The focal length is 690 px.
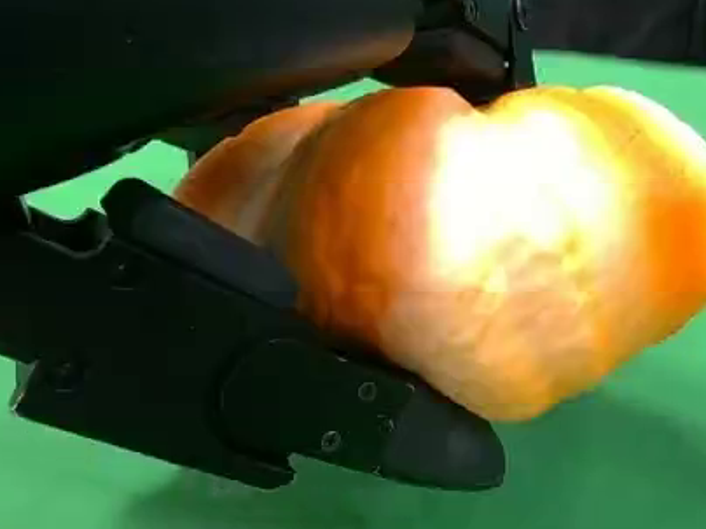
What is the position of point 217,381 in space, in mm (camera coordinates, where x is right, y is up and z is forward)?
(-16, -14, 87)

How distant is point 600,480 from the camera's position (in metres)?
0.151

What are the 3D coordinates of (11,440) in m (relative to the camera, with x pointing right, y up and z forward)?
(-0.087, -0.045, 0.188)

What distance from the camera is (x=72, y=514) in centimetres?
16.3

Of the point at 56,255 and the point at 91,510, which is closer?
the point at 56,255

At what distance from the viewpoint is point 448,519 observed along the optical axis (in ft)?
0.487

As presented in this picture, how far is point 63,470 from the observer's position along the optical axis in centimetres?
17.6

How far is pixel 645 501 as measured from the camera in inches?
5.70

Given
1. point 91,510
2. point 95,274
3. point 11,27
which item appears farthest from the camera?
point 91,510

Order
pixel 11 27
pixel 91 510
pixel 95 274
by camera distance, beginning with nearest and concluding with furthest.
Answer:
pixel 11 27 < pixel 95 274 < pixel 91 510

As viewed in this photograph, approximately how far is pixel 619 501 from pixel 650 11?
2.729 ft

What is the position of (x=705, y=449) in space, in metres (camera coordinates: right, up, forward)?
(0.083, -0.044, 0.155)

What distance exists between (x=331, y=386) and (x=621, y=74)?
0.406 m

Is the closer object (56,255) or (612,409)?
(56,255)

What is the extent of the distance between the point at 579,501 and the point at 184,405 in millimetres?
99

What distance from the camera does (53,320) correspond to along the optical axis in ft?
0.259

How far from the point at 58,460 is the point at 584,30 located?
2.840 feet

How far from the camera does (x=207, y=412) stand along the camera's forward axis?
0.287ft

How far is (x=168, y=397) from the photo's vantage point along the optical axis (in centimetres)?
8.5

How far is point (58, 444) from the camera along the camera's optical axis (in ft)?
0.607
